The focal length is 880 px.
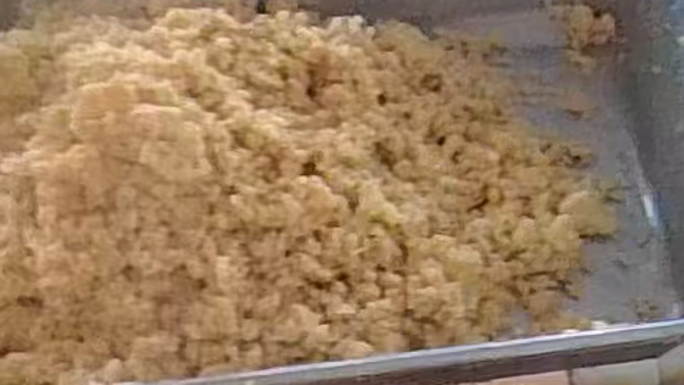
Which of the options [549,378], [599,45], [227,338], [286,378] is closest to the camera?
[286,378]

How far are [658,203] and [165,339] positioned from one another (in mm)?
180

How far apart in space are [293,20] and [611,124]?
129mm

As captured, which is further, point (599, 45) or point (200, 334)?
point (599, 45)

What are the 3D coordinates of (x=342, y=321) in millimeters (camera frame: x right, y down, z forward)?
(1, 41, 280)

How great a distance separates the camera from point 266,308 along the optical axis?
28.3 cm

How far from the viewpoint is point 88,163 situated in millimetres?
287

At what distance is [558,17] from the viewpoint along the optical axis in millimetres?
373

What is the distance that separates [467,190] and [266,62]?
84 millimetres

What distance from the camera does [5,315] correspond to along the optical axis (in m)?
0.302

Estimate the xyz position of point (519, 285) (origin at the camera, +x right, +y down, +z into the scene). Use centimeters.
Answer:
(6.4, 3.3, 30.9)

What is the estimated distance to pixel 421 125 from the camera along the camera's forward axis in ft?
1.096

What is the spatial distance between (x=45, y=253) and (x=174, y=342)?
0.156ft

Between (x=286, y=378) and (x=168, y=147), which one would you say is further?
(x=168, y=147)

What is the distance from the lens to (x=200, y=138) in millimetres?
286

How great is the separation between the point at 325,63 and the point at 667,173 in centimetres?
13.0

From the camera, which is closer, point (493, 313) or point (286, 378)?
point (286, 378)

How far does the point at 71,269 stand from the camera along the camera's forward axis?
28.4 cm

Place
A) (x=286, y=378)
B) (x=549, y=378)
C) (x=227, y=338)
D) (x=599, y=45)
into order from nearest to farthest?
(x=286, y=378), (x=227, y=338), (x=549, y=378), (x=599, y=45)

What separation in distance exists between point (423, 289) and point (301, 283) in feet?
0.129

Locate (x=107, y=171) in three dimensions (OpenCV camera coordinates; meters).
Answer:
(-0.071, -0.005, 0.288)

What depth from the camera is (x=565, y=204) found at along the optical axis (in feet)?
1.016

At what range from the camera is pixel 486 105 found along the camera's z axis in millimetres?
350
